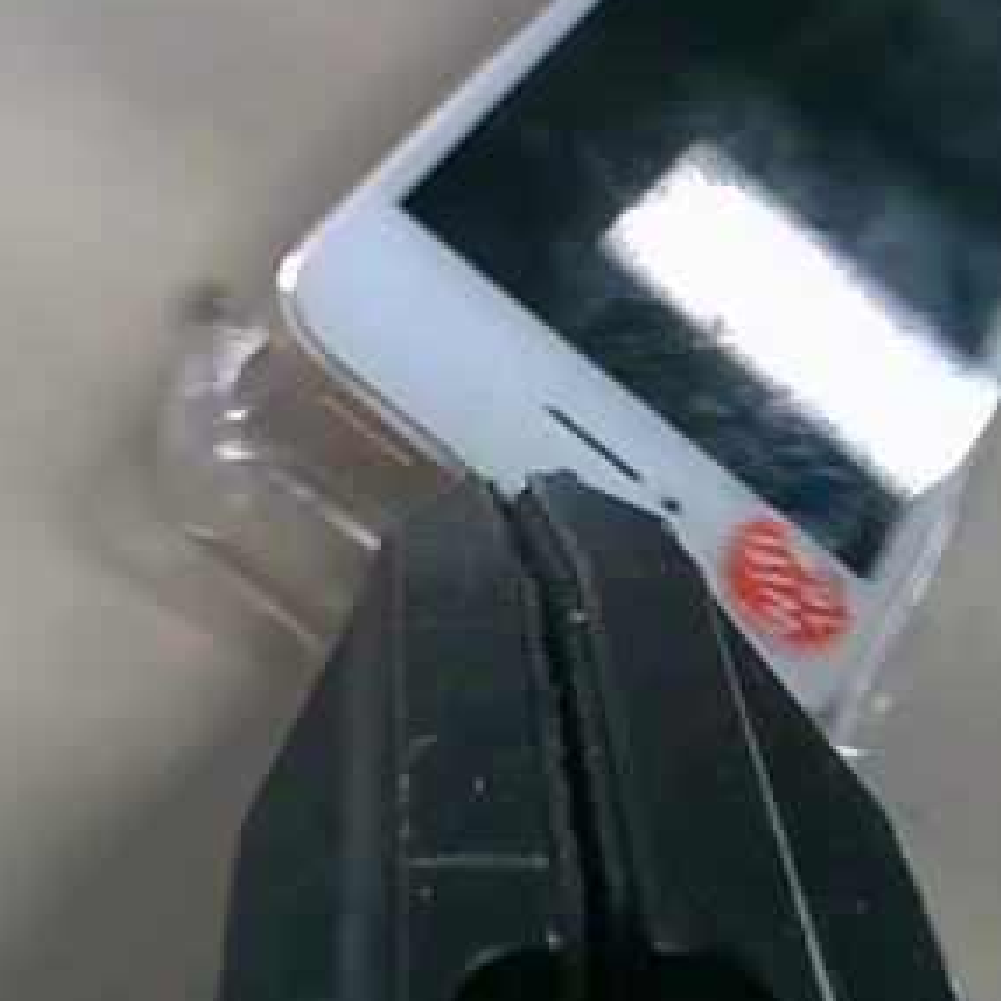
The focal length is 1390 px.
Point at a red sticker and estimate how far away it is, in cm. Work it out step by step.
Pixel: (796, 603)
Opposite edges: (733, 543), (835, 639)
Span in pixels = √((835 − 733)² + (639 − 543)²) = 140 px
Actual span ≈ 1.1 cm
Distance = focal length × actual span ÷ span in pixels = 1390 × 1.1 ÷ 140 = 10.9 cm
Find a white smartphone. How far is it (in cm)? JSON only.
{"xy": [726, 253], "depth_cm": 12.7}
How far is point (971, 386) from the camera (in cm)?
13.1
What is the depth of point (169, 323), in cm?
11.4
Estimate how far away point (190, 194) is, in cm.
12.3
